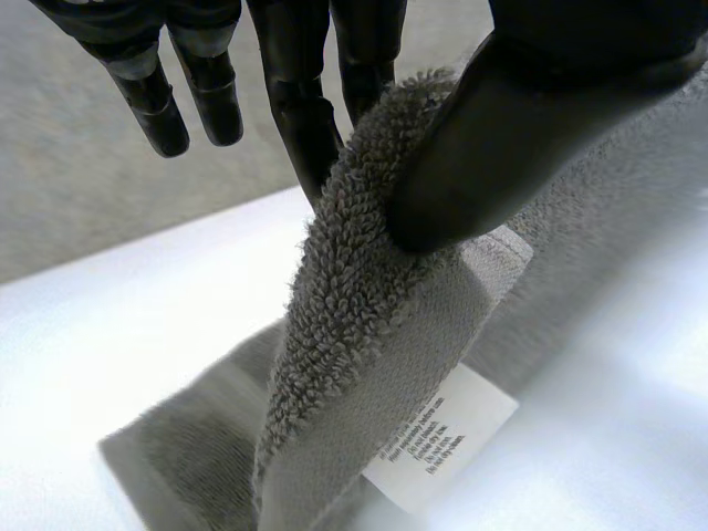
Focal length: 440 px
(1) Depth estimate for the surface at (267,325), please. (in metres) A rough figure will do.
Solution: 0.40 m, roughly.
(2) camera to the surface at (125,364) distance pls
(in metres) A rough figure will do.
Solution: Close to 0.38 m.
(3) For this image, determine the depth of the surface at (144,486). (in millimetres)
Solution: Looks like 263 mm.
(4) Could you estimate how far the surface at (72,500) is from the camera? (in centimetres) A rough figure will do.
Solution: The surface at (72,500) sits about 27 cm away.
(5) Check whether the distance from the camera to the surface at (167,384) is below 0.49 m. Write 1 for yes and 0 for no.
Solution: 1
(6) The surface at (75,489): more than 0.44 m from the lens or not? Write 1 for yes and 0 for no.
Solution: 0
